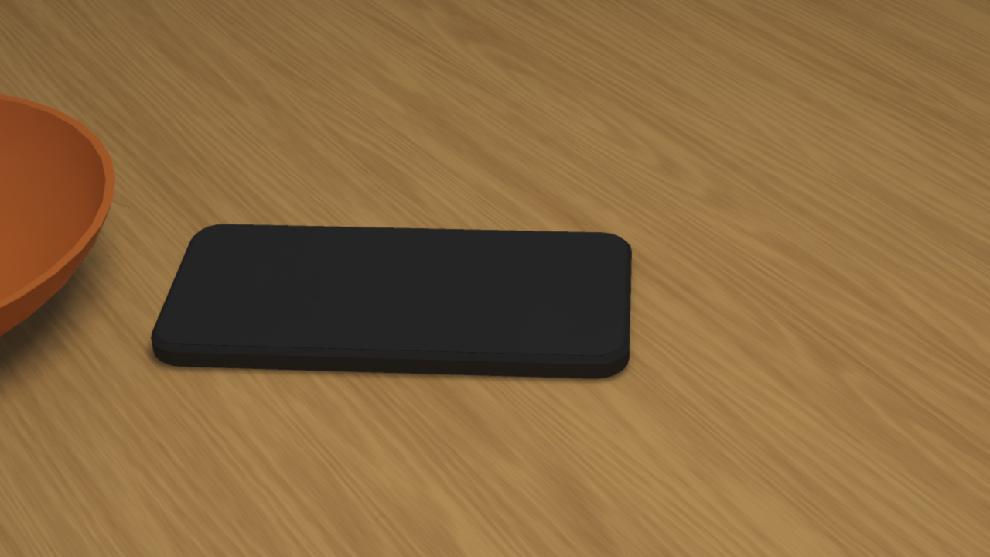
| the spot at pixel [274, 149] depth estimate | 60.0 centimeters |
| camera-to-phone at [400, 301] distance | 50.6 centimeters |
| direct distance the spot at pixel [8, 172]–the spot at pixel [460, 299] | 16.9 centimeters |
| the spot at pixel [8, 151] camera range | 56.3 centimeters |
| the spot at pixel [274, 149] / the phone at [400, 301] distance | 12.0 centimeters |
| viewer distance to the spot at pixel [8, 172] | 56.1 centimeters |
